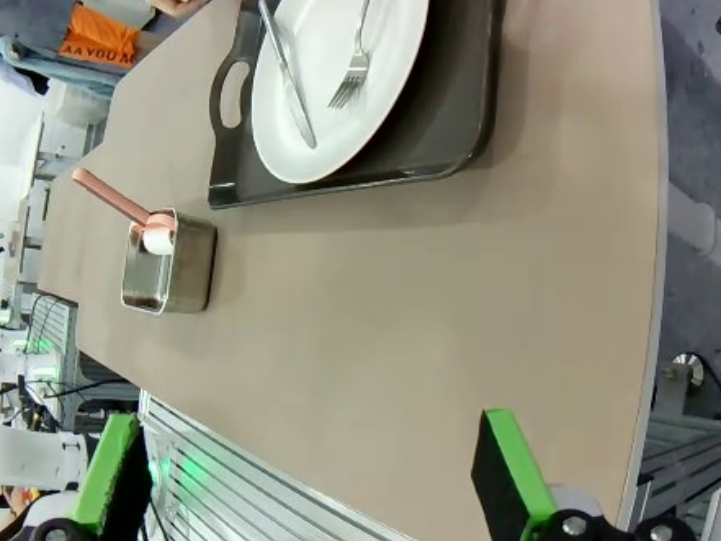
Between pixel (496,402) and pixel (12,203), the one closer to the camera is pixel (496,402).
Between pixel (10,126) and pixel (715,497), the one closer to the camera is pixel (715,497).
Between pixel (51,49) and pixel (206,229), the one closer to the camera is pixel (206,229).
